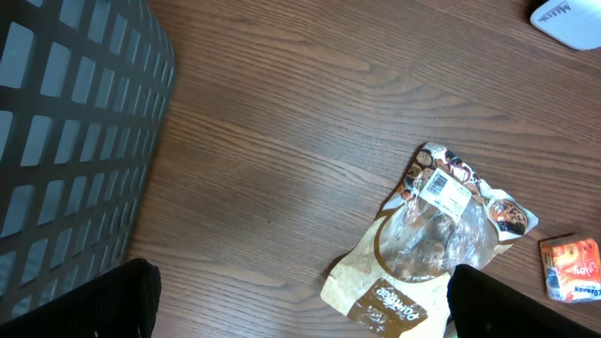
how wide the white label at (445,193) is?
Roughly 4.9 centimeters

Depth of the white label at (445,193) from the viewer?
Roughly 34.6 centimeters

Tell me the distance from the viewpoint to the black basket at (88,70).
Roughly 18.2 centimeters

